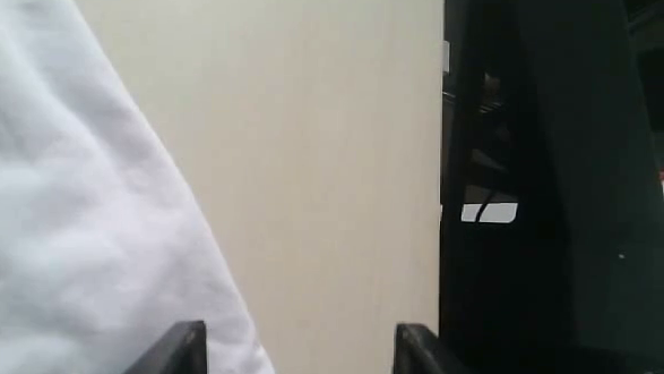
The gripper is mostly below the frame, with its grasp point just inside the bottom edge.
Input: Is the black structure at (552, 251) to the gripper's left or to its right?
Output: right
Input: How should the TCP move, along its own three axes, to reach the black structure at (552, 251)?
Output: Right: 178 mm, down: 93 mm and forward: 264 mm
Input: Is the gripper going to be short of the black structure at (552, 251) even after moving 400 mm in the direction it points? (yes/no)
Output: No
